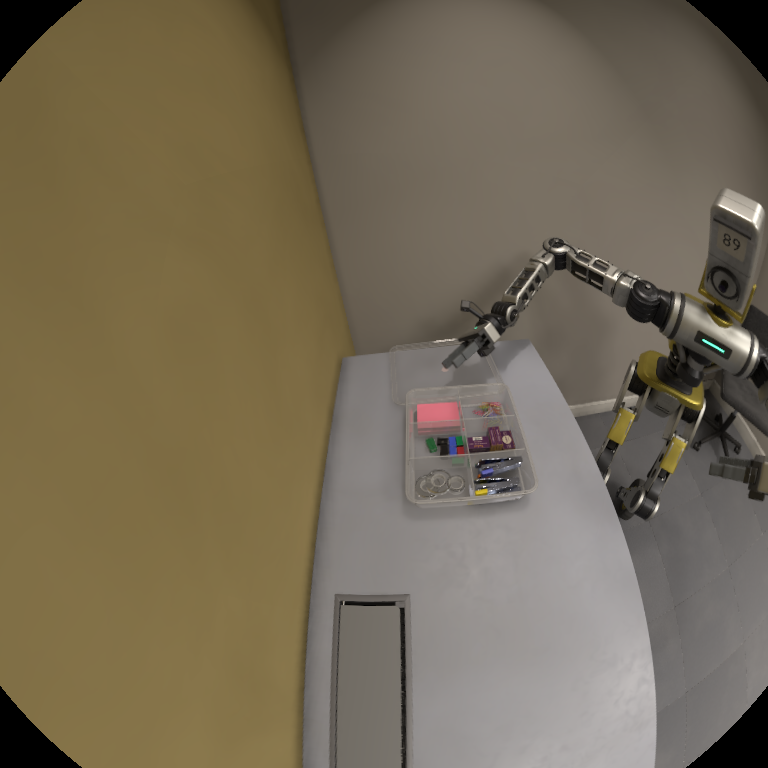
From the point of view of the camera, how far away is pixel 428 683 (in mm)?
295

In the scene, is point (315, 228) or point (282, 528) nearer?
point (282, 528)

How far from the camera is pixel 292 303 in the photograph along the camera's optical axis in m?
0.564

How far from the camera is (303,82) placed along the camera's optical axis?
1.708 feet

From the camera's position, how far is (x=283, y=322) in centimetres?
51.4

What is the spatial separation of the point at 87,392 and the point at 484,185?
41.08 inches

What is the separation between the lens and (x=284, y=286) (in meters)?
0.525

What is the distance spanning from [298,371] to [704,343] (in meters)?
0.958

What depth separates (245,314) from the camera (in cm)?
37.9

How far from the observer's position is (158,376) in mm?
211

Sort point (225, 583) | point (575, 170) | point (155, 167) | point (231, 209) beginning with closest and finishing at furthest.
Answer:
point (155, 167), point (225, 583), point (231, 209), point (575, 170)

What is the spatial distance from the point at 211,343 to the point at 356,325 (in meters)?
0.859

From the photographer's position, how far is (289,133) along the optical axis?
1.723ft

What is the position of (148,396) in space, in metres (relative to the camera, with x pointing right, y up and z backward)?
(-0.203, -0.011, -0.197)

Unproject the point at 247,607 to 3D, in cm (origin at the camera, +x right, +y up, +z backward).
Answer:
(-16.9, -27.7, -26.3)

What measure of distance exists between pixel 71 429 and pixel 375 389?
2.413ft

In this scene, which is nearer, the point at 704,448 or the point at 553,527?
the point at 553,527

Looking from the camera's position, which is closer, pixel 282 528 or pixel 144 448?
pixel 144 448

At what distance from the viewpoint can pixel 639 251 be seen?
0.825 m

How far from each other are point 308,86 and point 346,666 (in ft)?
4.538

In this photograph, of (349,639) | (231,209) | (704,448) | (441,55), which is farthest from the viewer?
(704,448)

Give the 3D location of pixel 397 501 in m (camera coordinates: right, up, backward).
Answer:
(0.028, -0.240, -0.570)

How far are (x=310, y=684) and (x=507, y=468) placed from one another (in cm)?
56.5
